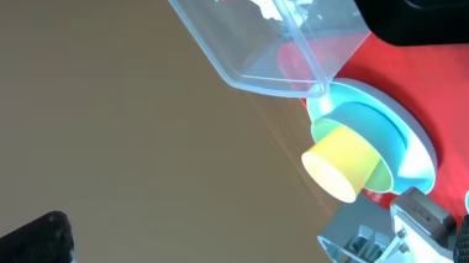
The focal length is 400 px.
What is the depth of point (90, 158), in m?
0.611
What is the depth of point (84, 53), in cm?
60.2
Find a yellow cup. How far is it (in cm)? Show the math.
Position in the image: (342, 158)
Edge pixels: (321, 141), (365, 185)
Size in the image = √((365 - 321)² + (185 - 141)²) = 62 px
Real size ≈ 6.7 cm
Distance = focal length · real size / size in the image = 400 · 6.7 / 62 = 43.2 cm
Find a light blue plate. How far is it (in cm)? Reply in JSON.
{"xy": [416, 173], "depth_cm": 46.6}
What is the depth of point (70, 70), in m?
0.593
